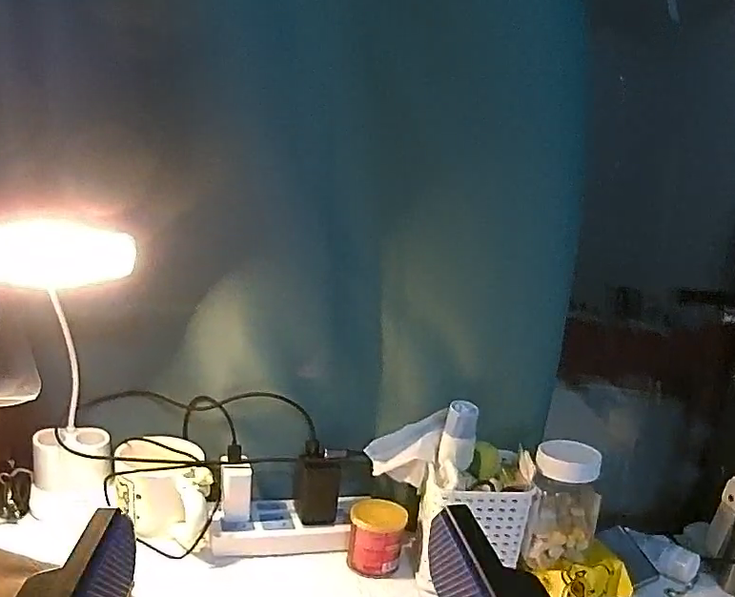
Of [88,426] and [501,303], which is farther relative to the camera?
[88,426]

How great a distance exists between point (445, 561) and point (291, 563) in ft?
1.597

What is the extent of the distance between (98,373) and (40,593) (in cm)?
57.5

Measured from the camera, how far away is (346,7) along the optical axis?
1.512ft

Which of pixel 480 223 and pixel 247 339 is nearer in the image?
pixel 480 223

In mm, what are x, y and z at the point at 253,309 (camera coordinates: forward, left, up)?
(549, 108, -10)

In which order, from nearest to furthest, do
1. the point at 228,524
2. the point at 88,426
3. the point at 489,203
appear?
1. the point at 489,203
2. the point at 228,524
3. the point at 88,426

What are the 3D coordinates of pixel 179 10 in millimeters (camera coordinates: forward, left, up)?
(482, 164, 272)

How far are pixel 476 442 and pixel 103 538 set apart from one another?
0.492 m

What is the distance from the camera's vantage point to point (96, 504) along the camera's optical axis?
564mm

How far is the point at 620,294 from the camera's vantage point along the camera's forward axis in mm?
637

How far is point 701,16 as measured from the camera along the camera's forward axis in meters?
0.548

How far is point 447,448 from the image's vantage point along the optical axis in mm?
535

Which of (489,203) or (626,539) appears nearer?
(489,203)

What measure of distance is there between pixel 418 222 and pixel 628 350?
0.331 m

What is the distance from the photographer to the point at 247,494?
1.814 feet

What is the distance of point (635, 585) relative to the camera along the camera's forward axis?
48.7 centimetres

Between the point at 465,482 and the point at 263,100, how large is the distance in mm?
382

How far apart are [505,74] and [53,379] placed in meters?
0.553

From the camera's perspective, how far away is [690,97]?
0.570 meters

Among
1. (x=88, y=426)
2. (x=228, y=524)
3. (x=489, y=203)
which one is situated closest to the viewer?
(x=489, y=203)

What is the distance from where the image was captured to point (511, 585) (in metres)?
0.087

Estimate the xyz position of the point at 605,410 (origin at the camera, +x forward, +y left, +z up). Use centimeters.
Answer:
(67.6, -29.7, -13.0)
